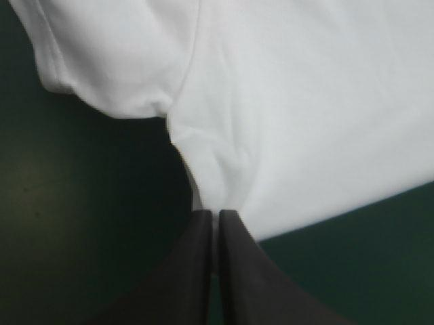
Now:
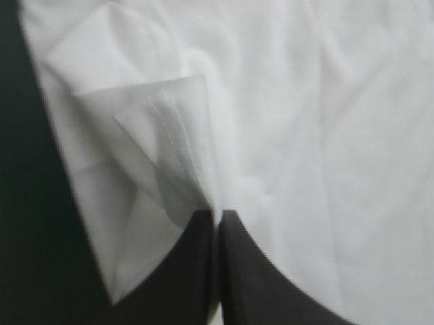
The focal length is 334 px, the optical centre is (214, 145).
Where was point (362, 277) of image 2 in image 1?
[433, 39]
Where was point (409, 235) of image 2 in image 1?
out of view
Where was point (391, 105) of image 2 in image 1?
out of view
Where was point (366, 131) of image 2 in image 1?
out of view
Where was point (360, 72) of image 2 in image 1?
out of view
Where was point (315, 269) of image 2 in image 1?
[368, 18]
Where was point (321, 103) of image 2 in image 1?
out of view
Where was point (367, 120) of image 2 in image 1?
out of view
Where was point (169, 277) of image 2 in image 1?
on the gripper
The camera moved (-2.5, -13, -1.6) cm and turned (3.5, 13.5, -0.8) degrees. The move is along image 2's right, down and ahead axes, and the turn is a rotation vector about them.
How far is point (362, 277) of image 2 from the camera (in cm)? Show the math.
In image 1: (433, 39)
Lens distortion: small
With the camera's turn undone = (433, 39) rotated by (-3.5, -13.5, 0.8) degrees = (333, 74)
Shift in y = 74 - 277 = -203 px
Pixels from centre = 74 - 145 = -71 px
Depth = (focal length * move down - pixels from centre * move ahead) / shift = (334 * (-13) - (-71) * (-1.6)) / (-203) = (-4342 - 113.6) / (-203) = -4455.6 / (-203) = 21.9 cm
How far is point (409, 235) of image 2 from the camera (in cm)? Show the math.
In image 1: out of view, so can't triangulate
Depth: about 23.4 cm
